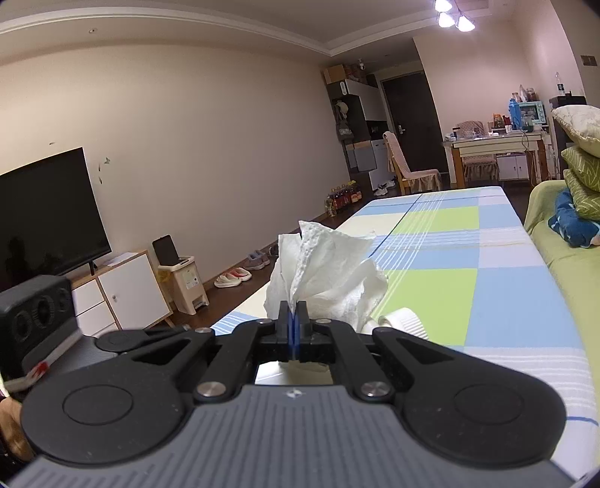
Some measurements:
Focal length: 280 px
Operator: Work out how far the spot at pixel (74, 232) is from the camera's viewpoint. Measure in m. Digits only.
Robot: 1.431
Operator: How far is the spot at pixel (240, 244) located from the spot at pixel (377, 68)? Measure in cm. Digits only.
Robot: 494.7
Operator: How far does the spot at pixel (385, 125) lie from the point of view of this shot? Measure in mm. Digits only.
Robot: 5582
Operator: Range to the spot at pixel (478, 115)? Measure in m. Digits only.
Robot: 3.243
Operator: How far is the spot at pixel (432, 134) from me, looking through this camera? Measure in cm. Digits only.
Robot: 508.5
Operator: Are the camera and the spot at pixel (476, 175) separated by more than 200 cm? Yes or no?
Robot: Yes
